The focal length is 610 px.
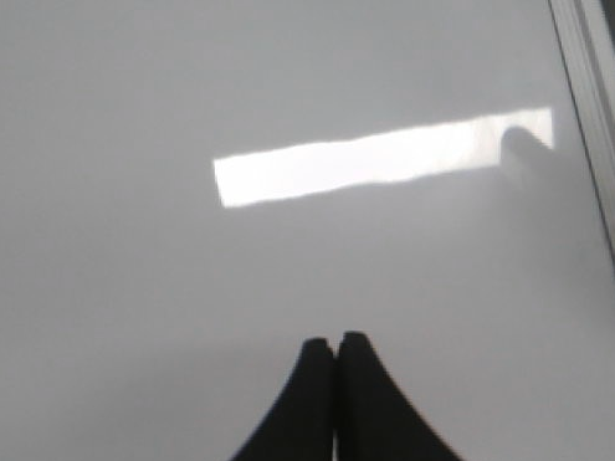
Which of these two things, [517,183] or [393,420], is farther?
[517,183]

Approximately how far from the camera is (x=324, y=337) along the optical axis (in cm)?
21.7

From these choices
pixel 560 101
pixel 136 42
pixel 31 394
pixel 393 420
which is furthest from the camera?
pixel 136 42

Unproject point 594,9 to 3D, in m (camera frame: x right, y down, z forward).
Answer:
(0.122, -0.094, 0.253)

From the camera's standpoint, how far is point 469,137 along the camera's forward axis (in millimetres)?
239

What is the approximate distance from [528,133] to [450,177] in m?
0.036

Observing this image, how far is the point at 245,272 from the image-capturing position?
229mm

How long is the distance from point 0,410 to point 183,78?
0.457 ft

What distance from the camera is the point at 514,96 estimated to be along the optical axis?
0.242 metres

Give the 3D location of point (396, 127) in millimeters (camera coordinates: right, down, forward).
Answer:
(36, -42, 243)

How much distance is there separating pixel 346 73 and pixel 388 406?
0.190 metres

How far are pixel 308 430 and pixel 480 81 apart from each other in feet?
0.657

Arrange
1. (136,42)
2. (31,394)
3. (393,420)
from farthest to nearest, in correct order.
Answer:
(136,42) > (31,394) > (393,420)

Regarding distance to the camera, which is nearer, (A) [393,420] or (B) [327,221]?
(A) [393,420]

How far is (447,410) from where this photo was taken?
0.203 metres

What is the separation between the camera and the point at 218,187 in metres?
0.240

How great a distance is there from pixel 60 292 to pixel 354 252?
10.7cm

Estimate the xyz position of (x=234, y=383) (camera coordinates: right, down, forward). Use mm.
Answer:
(-25, 53, 215)

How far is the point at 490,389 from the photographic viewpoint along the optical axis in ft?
0.666

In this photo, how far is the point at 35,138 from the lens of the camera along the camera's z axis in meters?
0.247

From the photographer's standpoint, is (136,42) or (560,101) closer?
(560,101)

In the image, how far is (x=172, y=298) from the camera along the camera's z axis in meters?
0.227
